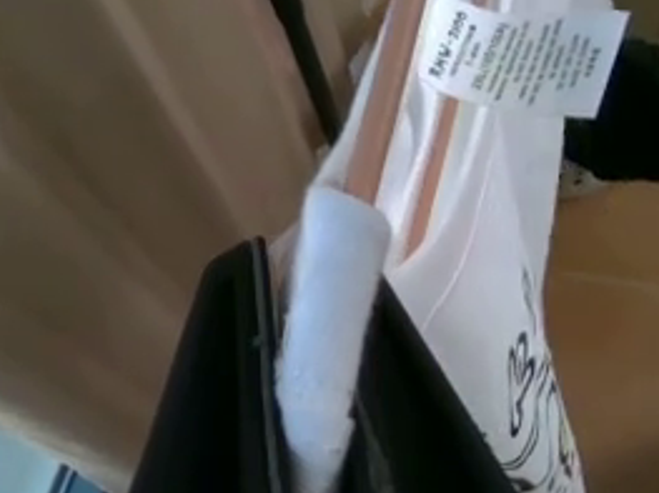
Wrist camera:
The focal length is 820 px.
Prompt: Camera distance of point 169,93?
Response: ~0.96 m.

Prompt: Check whether point 63,136 lies at a greater depth than point 642,439.
Response: No.

Prompt: Looking at this photo, what's the depth of point 134,291?
Response: ~0.94 m.

Prompt: Please report the distance between the lens and point 640,296.
Response: ~1.34 m.

Prompt: Point 637,361 is less than 0.7 m from camera, true?
Response: No.

Prompt: At what distance from the camera does point 635,426 appear?
Response: ~1.24 m.

